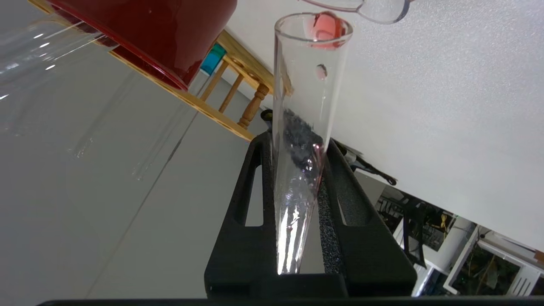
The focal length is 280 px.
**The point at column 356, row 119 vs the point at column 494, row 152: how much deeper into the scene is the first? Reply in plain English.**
by 4.4 in

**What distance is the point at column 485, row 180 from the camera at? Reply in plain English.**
Approximately 11.3 in.

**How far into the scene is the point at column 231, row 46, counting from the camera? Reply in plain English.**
About 12.2 in from the camera.

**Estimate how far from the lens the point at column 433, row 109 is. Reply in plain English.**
8.4 in from the camera.

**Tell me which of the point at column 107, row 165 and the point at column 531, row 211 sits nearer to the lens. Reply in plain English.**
That would be the point at column 531, row 211.

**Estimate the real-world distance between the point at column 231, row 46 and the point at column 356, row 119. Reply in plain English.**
About 6.7 in, straight-line.

